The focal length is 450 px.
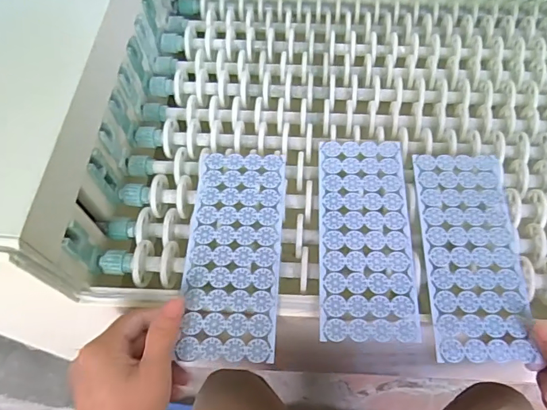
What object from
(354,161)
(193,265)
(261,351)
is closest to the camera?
(261,351)

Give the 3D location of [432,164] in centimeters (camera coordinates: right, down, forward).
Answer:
(15.1, -3.8, 41.8)

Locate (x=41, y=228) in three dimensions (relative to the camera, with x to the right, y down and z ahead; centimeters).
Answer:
(-16.2, 1.7, 32.8)

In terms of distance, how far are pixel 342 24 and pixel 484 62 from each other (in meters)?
0.173

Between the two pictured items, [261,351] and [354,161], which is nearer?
[261,351]

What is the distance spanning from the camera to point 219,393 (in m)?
0.668

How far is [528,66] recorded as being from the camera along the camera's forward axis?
1.631ft

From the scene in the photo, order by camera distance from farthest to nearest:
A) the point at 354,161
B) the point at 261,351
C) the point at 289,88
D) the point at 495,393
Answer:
the point at 495,393
the point at 289,88
the point at 354,161
the point at 261,351

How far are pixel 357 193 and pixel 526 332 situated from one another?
6.99 inches

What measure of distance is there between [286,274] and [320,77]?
239mm

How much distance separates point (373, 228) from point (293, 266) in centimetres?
7.7

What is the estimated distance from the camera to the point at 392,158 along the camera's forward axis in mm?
424

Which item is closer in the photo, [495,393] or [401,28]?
[401,28]

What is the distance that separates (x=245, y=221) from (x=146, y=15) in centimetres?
27.1

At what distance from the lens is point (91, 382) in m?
0.311

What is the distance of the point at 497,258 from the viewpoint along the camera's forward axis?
0.368 m

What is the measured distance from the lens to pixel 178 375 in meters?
0.372

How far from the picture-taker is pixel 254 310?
0.361m

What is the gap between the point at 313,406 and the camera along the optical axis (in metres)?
1.154

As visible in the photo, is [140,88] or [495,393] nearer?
[140,88]

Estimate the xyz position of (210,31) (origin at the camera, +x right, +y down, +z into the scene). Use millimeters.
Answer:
(-73, -204, 537)

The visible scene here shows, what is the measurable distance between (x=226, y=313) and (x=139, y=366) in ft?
0.245

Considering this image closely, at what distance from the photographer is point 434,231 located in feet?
1.259
